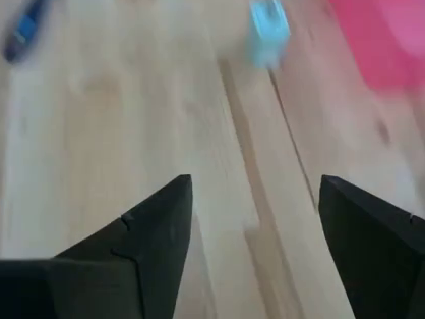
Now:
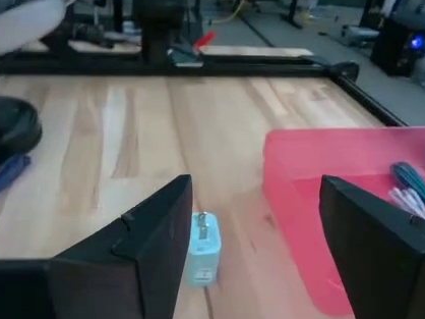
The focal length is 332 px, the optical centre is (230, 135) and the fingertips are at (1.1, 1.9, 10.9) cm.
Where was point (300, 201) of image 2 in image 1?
out of view
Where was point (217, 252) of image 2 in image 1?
[281, 40]
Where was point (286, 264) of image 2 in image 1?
[343, 54]
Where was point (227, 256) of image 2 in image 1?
[289, 45]
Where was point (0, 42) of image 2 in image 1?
out of view
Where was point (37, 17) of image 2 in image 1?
out of view
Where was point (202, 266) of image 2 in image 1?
[268, 49]
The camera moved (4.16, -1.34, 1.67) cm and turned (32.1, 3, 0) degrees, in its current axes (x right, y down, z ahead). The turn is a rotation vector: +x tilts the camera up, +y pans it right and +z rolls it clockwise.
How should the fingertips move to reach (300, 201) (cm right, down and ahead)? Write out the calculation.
Same point in image 1: out of view, so can't triangulate
Depth ≈ 27.7 cm
Right of the camera = (x − centre x) × depth ÷ focal length = (300 − 230) × 27.7 ÷ 332 = 5.8 cm
Down from the camera = (y − centre y) × depth ÷ focal length = (201 − 135) × 27.7 ÷ 332 = 5.5 cm
From the fingertips = (right, down, depth) − fingertips = (5.8, 5.5, 27.7) − (1.1, 1.9, 10.9) = (4.7, 3.6, 16.8) cm
If I closed now, would that point be between the fingertips? no
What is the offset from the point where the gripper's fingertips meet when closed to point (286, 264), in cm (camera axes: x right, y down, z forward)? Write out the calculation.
Same point in image 1: (343, 54)
Lens distortion: small
With the camera's turn undone = (343, 54) rotated by (-32.1, -3, 0) degrees = (326, 245)
Shift in x = 326 − 286 = 40 px
Pixels from centre = 326 − 230 = 96 px
Depth = (focal length × move right − pixels from centre × move ahead) ÷ shift = (332 × 4.16 − 96 × 1.67) ÷ 40 = (1381.12 − 160.32) ÷ 40 = 1220.8 ÷ 40 = 30.5 cm
Right of the camera = (x − centre x) × depth ÷ focal length = (286 − 230) × 30.5 ÷ 332 = 5.1 cm
Down from the camera = (y − centre y) × depth ÷ focal length = (264 − 135) × 30.5 ÷ 332 = 11.9 cm
From the fingertips = (right, down, depth) − fingertips = (5.1, 11.9, 30.5) − (1.1, 1.9, 10.9) = (4.0, 10.0, 19.6) cm
If I closed now, would that point be between the fingertips? no
